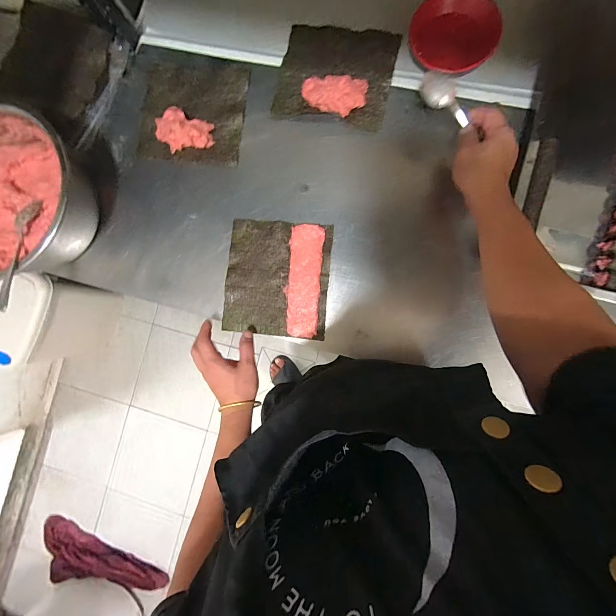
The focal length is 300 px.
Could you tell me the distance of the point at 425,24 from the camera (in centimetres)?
49.5

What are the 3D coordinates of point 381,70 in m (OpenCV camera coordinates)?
(0.130, -0.419, 0.535)

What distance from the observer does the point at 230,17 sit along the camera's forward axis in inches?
25.04

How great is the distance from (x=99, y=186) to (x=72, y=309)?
3.305 ft

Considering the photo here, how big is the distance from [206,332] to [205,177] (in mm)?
289

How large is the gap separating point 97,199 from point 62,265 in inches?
5.48

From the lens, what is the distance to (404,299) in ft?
1.744

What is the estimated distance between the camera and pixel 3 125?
519 millimetres

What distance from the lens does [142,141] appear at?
58.3 cm

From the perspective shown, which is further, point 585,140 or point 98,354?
point 98,354

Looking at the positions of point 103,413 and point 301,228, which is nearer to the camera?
point 301,228

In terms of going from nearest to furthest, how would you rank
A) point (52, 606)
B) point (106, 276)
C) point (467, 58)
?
point (467, 58) < point (106, 276) < point (52, 606)

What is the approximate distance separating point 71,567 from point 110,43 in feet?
6.147

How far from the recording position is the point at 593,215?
1.687 feet

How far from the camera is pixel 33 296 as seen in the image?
1.020 m

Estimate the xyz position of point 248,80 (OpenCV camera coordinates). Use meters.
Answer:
(-0.111, -0.420, 0.561)

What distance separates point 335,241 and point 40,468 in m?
1.783

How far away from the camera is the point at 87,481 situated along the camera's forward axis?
1.408 meters

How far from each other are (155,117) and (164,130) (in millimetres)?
48

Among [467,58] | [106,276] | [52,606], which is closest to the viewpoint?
[467,58]

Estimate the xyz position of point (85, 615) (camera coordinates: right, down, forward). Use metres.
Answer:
(-0.903, 1.250, 1.233)

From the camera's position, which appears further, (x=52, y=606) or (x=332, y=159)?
(x=52, y=606)

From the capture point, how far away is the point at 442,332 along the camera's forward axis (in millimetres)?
514
